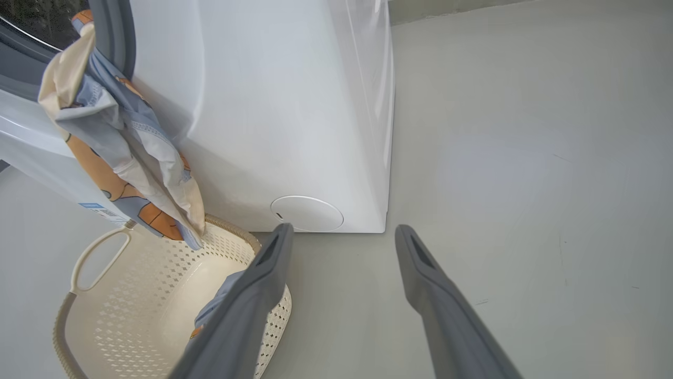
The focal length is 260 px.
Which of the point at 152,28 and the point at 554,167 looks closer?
the point at 152,28

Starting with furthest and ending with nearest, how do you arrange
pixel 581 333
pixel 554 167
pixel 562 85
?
pixel 562 85 > pixel 554 167 > pixel 581 333

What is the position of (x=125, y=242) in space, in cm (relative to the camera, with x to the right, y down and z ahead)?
(-32.4, 8.4, 39.4)

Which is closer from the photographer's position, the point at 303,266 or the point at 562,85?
the point at 303,266

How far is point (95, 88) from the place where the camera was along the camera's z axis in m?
0.232

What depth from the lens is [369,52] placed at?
265mm

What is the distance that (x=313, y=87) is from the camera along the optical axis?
195mm

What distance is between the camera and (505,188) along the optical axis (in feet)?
1.281

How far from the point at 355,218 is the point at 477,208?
188 mm

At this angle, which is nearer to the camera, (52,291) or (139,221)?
(139,221)

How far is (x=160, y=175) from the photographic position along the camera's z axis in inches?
11.59

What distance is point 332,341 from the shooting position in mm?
331

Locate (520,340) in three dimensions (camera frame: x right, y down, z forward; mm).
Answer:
(204, 169, 280)

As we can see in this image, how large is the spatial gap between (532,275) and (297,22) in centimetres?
37.2

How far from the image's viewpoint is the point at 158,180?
30.1 cm

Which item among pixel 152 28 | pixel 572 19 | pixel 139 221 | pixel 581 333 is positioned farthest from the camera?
pixel 572 19

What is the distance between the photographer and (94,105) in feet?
0.752

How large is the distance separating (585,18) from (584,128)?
1.287ft

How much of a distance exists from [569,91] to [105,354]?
855mm

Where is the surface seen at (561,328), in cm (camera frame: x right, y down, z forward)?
(24.9, 15.5, 27.6)

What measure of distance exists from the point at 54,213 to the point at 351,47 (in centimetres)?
98.2

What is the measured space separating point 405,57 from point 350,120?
22.56 inches

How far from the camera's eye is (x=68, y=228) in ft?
2.127
